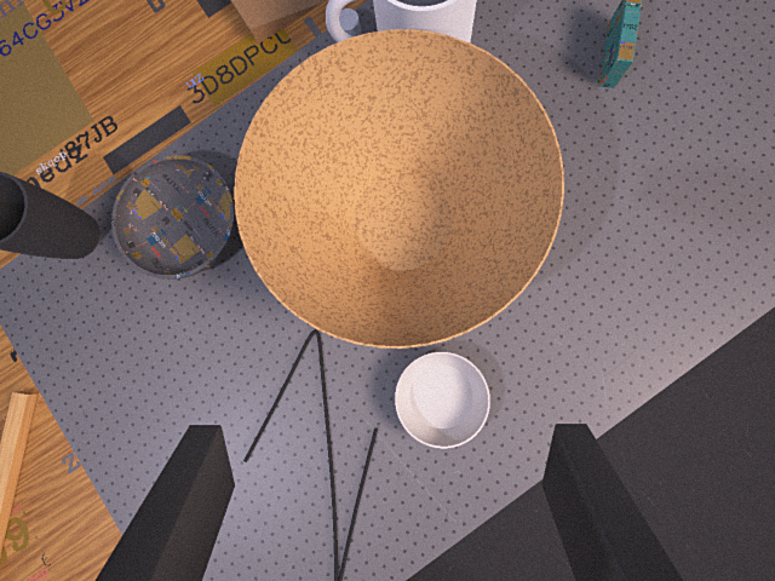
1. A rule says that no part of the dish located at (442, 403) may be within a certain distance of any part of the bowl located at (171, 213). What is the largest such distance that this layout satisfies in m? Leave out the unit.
0.167
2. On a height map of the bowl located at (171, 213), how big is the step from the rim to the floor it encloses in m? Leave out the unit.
0.022
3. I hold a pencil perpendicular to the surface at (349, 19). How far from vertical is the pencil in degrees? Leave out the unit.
1
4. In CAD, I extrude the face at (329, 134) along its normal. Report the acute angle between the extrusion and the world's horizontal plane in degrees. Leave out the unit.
35
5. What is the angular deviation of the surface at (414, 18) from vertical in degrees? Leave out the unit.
0
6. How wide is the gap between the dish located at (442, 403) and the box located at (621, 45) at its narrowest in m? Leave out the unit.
0.245
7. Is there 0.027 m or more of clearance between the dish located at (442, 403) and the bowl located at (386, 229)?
yes
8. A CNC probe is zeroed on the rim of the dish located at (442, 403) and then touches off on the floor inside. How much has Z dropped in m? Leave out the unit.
0.020
